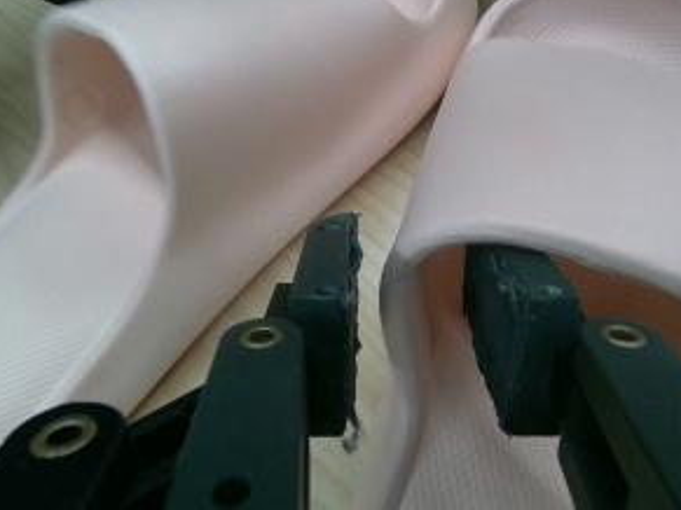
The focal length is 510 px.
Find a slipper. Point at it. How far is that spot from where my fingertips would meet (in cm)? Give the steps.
Where the fingertips would meet: at (411, 258), depth ≈ 11.2 cm
Slipper: at (242, 78), depth ≈ 13.9 cm
Ahead = object depth - fingertip depth = 13.9 - 11.2 = 2.7 cm
Right of the fingertips ≈ -4.4 cm
Down from the fingertips ≈ -4.8 cm
Distance = sqrt(ahead^2 + right^2 + down^2) = sqrt(2.7^2 + (-4.4)^2 + (-4.8)^2) = 7.0 cm
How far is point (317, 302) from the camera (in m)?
0.075
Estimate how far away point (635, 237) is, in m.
0.079
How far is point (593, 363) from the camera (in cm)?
6.6
